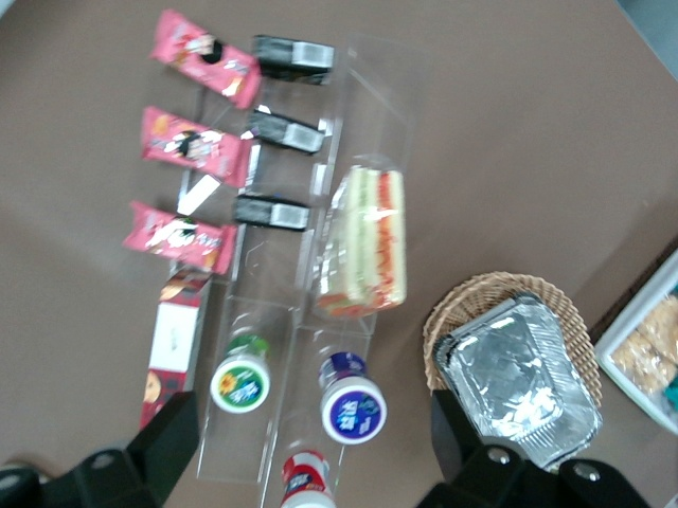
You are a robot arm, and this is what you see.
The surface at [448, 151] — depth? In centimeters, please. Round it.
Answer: 55 cm.
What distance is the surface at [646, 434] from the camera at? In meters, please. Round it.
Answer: 0.66 m.
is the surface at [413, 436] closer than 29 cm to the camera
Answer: No.
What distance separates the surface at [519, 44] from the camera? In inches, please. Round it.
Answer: 21 in.
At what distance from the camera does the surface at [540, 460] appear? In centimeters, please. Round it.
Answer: 55 cm.
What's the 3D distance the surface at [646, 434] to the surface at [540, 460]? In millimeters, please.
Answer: 255 mm.
